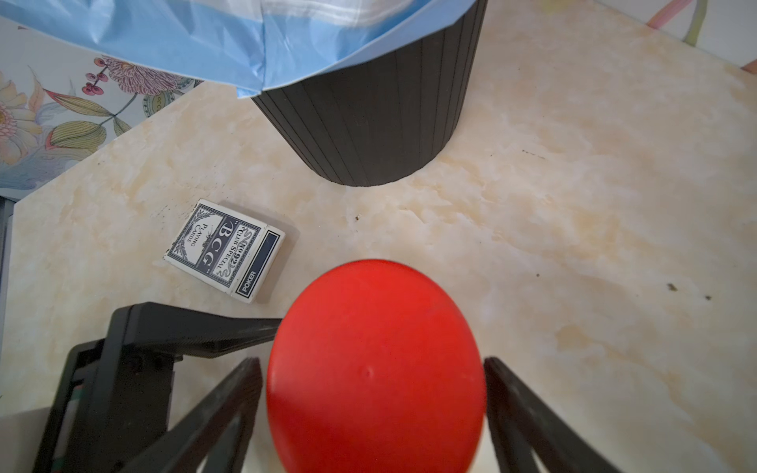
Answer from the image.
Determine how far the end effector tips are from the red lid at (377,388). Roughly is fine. 0.02 meters away.
